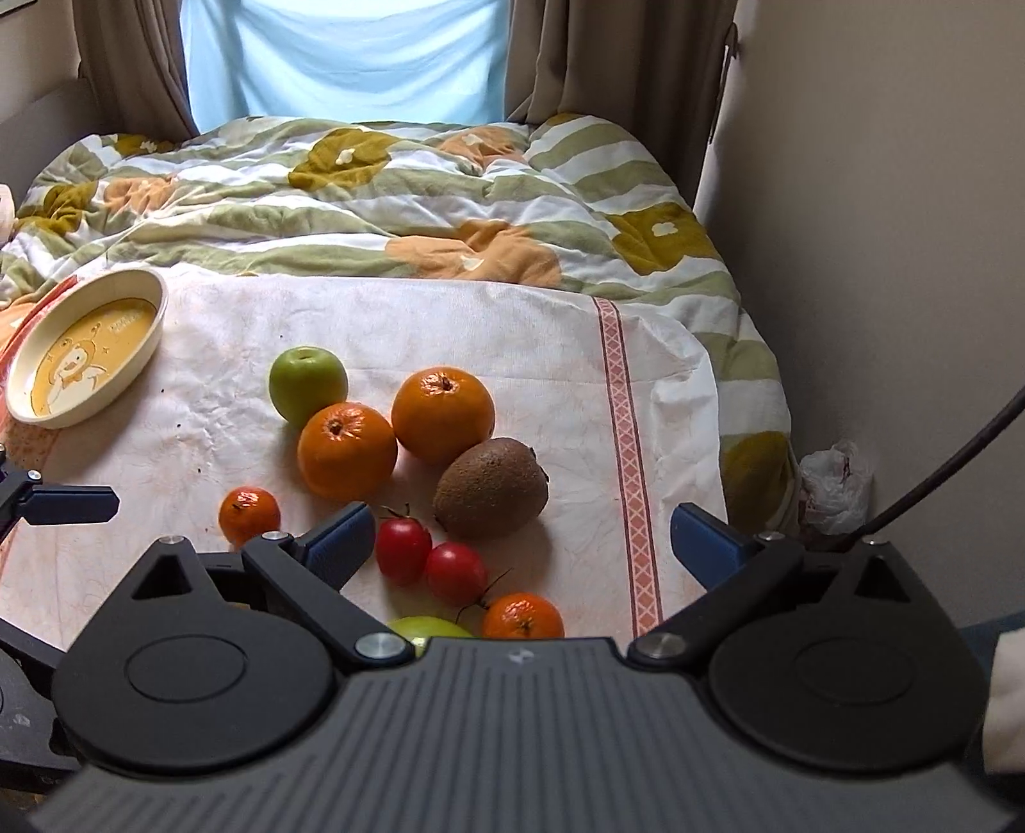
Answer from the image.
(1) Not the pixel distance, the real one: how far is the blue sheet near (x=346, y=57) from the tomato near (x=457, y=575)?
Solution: 158.8 cm
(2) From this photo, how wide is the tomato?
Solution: 3.3 cm
